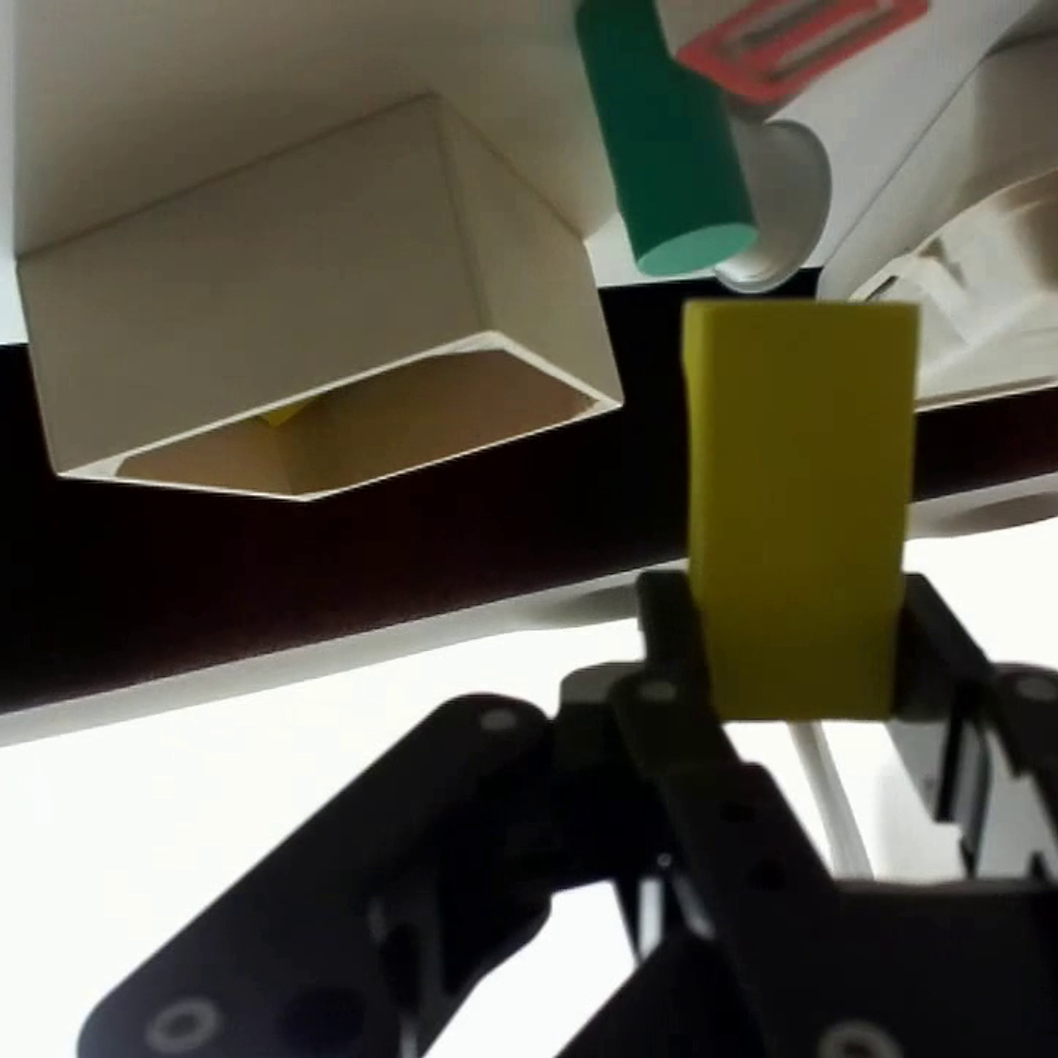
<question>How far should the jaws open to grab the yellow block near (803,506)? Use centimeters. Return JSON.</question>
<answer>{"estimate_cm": 3.0}</answer>
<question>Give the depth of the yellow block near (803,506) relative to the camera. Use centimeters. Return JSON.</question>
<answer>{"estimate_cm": 14.8}</answer>
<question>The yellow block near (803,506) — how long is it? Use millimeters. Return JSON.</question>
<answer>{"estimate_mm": 60}</answer>
